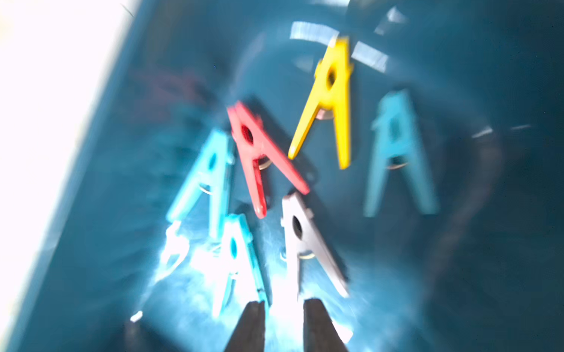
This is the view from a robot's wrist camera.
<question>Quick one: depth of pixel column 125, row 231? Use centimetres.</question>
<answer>about 13.2 centimetres</answer>
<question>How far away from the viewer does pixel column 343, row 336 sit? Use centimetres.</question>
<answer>about 14.2 centimetres</answer>
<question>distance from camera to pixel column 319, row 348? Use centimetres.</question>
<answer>about 7.0 centimetres</answer>
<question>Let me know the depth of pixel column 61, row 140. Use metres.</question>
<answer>about 0.170 metres</answer>
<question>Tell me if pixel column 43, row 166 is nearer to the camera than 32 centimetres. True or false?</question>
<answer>true</answer>
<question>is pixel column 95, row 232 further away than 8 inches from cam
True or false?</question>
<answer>false</answer>
